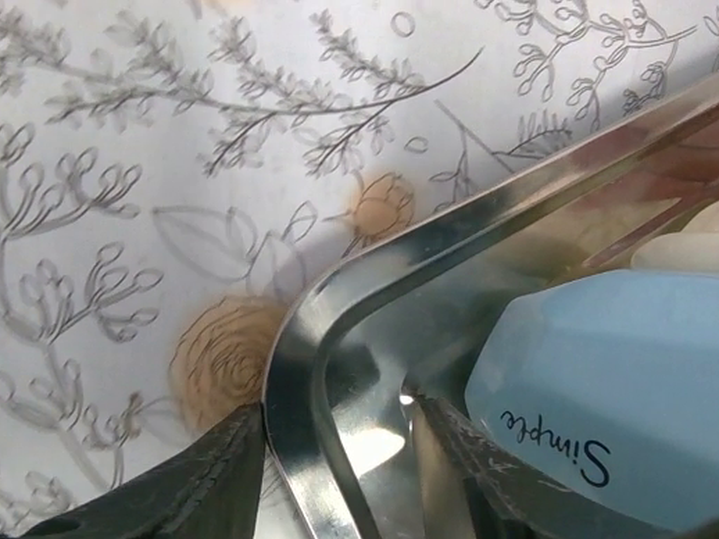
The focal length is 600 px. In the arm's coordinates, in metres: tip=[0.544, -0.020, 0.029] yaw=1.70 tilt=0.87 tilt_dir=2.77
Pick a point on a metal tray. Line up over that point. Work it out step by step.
Metal tray: pixel (389, 324)
Going straight down, the gripper lands at: (325, 402)
Offset right in the picture: about 0.021 m
Offset up in the picture: about 0.019 m
Picture right, in the arm's axes = (cos(yaw), sin(yaw)) = (cos(1.70), sin(1.70)) = (-0.129, 0.992)
Picture up, in the arm's axes = (-sin(yaw), cos(yaw)) = (-0.992, -0.129)
Move = offset right * picture right + offset up * picture up = 0.021 * (-0.129, 0.992) + 0.019 * (-0.992, -0.129) = (-0.022, 0.018) m
Target = tip + move = (0.544, -0.020) + (-0.022, 0.018) = (0.522, -0.002) m
Length of the move = sqrt((-0.022)^2 + 0.018^2) = 0.028 m
Lined up before the move (within 0.02 m)? 0.028 >= 0.02, so no
